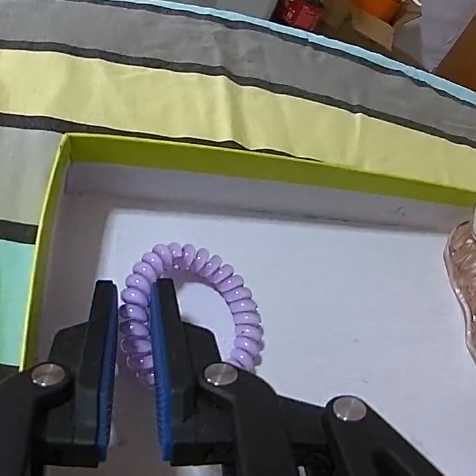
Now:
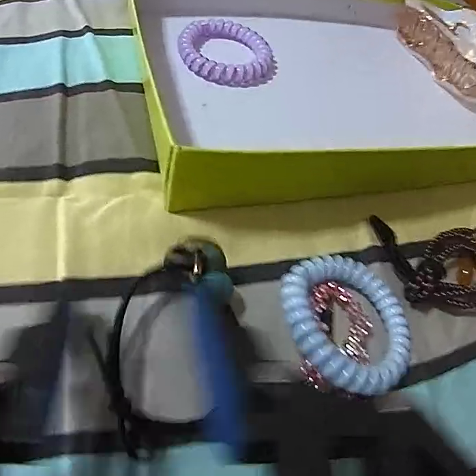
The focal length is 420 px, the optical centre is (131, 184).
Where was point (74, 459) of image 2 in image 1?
out of view
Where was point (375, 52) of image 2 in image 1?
[409, 296]
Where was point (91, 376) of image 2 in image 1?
out of view
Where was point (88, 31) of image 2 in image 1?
out of view
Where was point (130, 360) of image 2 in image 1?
out of view
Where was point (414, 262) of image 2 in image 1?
out of view
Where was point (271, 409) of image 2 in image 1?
on the gripper
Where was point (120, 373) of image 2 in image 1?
out of view
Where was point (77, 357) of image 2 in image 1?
out of view
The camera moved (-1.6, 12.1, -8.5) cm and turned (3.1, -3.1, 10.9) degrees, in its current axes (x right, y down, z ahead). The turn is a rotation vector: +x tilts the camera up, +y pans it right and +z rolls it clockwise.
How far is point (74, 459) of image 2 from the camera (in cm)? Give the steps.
Same point in image 1: out of view, so can't triangulate
Depth ≈ 10.5 cm
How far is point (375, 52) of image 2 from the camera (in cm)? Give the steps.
Same point in image 1: (409, 296)
Lens distortion: too large to triangulate
Depth ≈ 23.4 cm
